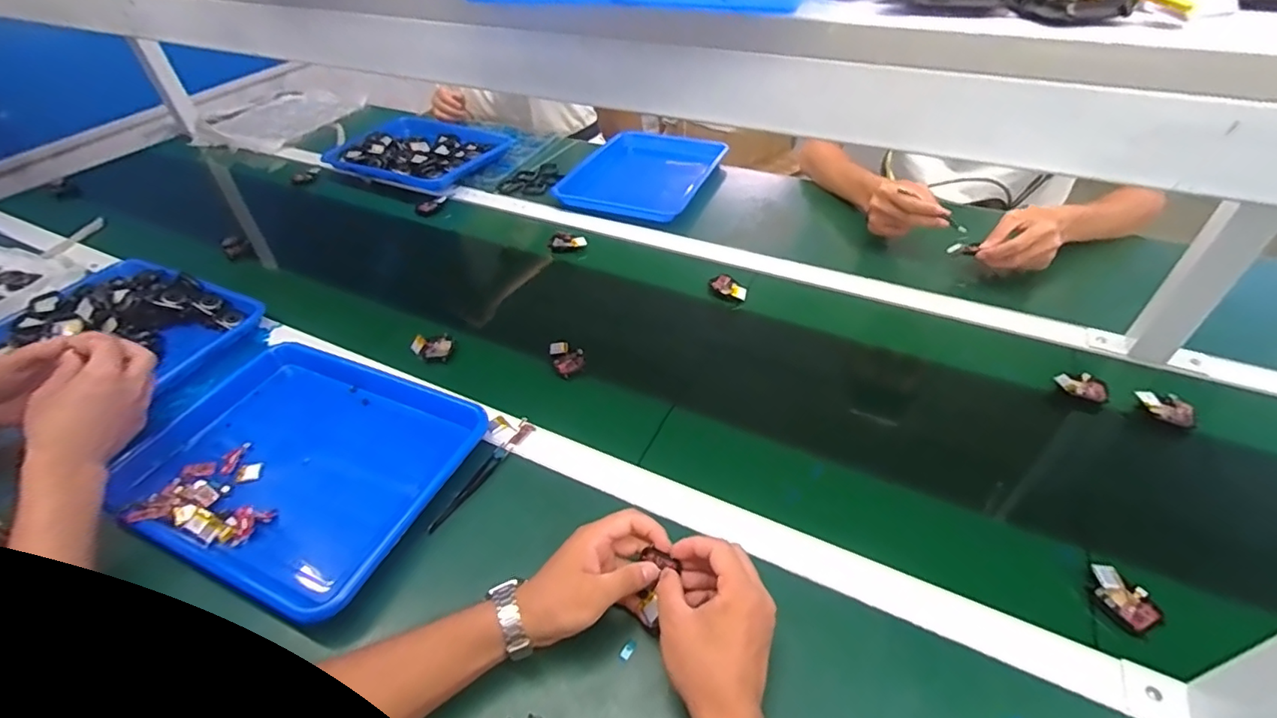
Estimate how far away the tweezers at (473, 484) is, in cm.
58.0
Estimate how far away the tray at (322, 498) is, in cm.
59.9
